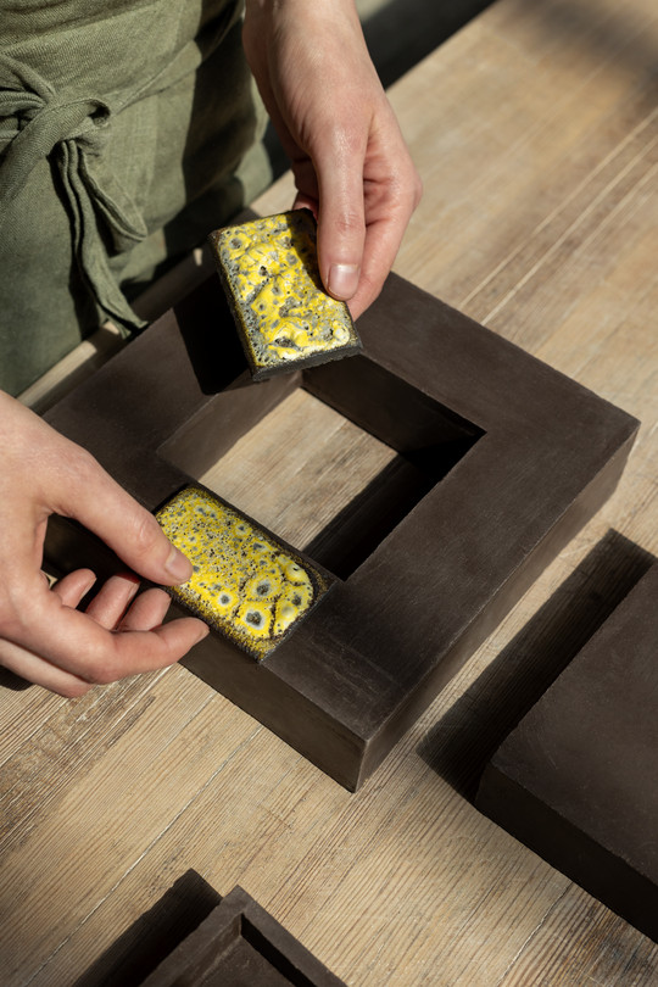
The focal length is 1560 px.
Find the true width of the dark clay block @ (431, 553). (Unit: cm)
Probably around 21.5 cm.

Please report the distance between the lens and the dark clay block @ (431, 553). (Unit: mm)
Roughly 610 mm from the viewpoint.

